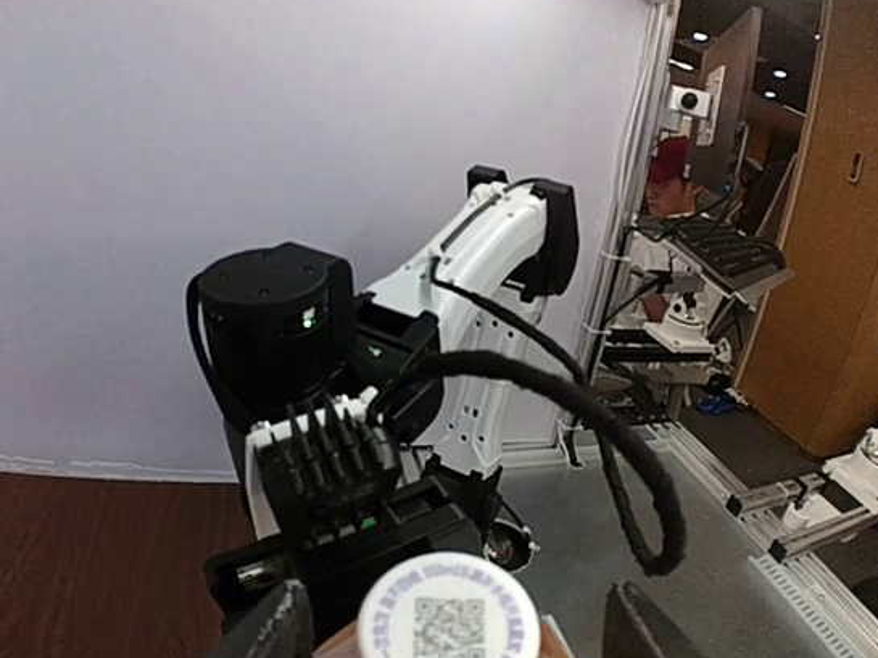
claw tip to the white cap @ 447,628 distance (mm):
18
